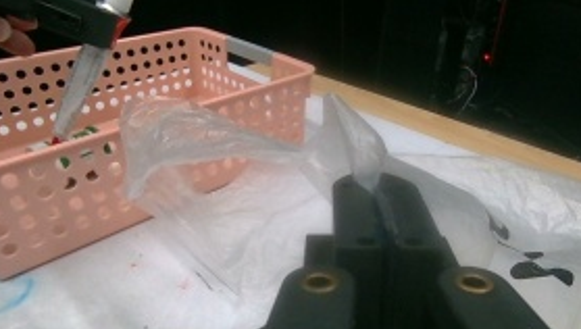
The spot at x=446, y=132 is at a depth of 20.2 inches.
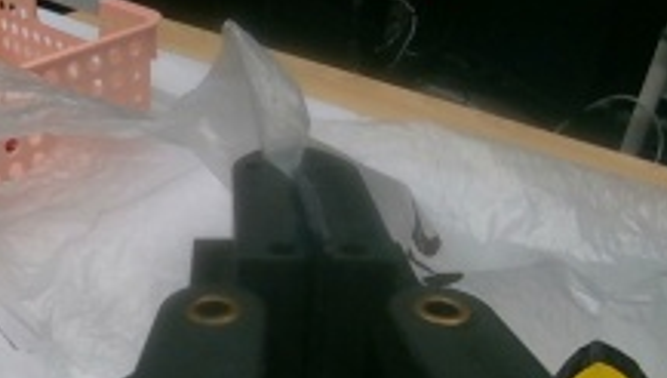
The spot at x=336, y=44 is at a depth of 70.1 inches.
